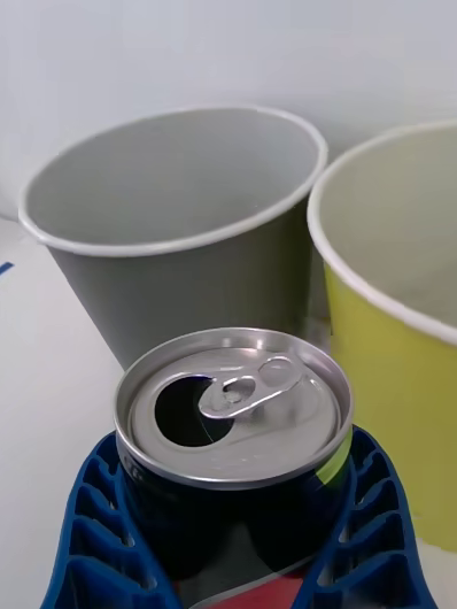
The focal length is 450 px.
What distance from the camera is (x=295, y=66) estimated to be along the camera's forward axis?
0.339 metres

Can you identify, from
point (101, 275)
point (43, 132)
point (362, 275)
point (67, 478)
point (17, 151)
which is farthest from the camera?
point (17, 151)

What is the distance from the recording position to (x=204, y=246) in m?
0.226

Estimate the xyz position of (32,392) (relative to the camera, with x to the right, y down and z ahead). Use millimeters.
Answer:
(-200, 90, 467)

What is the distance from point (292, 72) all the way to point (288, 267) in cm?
17.5

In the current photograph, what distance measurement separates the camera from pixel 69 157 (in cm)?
35.1

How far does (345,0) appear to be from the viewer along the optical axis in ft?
0.959

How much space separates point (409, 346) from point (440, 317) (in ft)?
0.691

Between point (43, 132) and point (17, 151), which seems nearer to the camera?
point (43, 132)

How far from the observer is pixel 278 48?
338 mm

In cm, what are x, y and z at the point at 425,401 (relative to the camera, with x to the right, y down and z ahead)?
(8.6, 4.2, 19.8)

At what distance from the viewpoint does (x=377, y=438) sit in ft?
0.847

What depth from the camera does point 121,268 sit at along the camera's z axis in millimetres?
235

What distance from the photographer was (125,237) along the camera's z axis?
1.314ft

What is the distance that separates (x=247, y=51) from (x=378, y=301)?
0.899 ft

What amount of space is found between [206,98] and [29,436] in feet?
1.157

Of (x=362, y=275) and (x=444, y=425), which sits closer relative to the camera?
(x=444, y=425)

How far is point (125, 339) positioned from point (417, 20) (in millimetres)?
280

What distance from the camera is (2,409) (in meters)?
0.456

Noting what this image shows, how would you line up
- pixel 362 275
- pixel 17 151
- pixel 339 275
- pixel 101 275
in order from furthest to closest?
pixel 17 151 > pixel 362 275 > pixel 101 275 > pixel 339 275

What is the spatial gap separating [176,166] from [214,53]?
9.9 cm

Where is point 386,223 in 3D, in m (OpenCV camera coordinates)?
(0.107, -0.055, 0.303)

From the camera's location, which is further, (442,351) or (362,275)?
(362,275)
